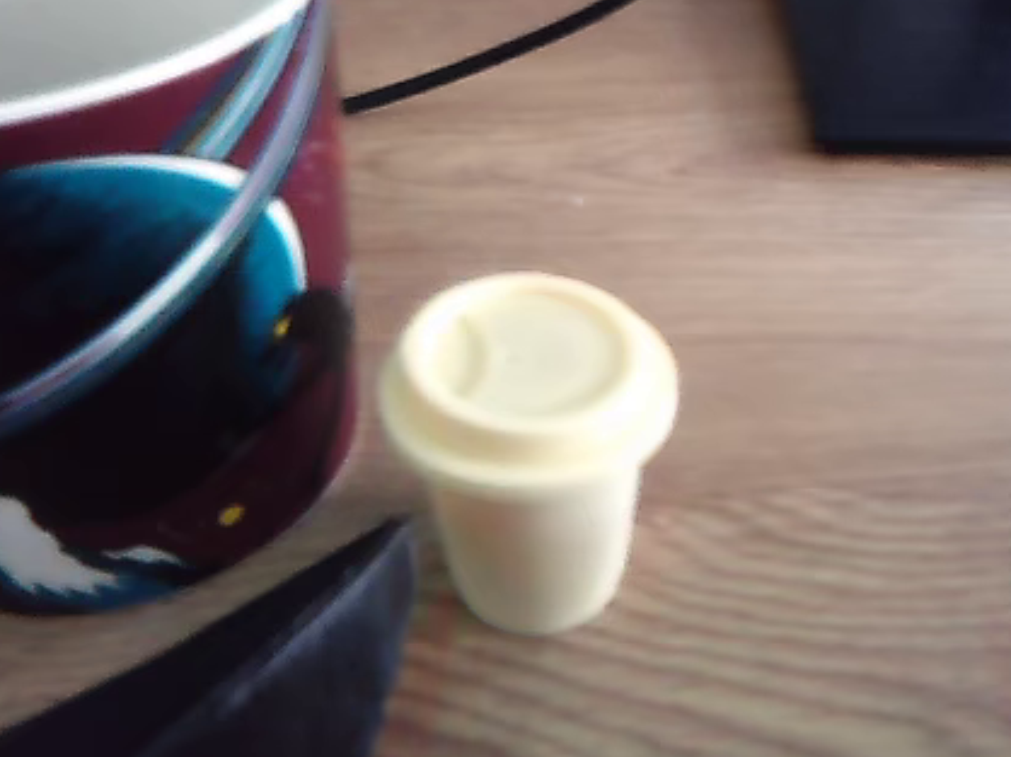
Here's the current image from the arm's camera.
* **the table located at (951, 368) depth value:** 205 mm
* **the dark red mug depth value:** 116 mm
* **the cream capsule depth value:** 126 mm
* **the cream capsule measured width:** 35 mm
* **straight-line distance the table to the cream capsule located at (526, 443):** 105 mm
